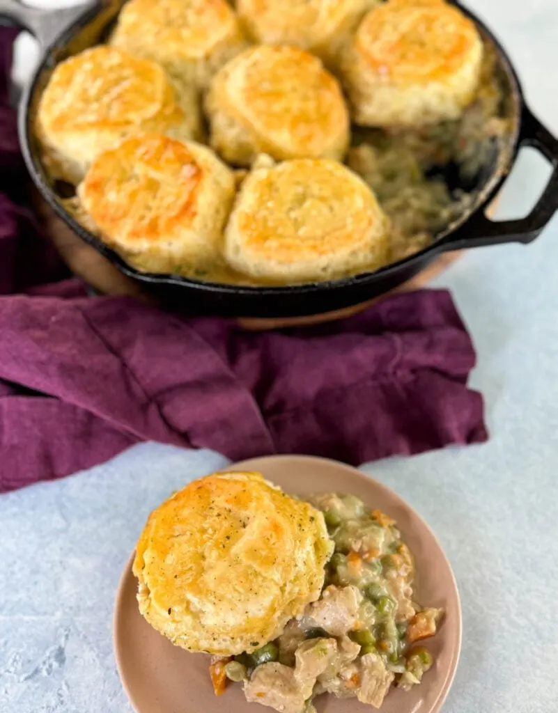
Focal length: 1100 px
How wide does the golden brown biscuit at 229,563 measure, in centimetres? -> 8.3
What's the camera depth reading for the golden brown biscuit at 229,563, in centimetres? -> 44.5
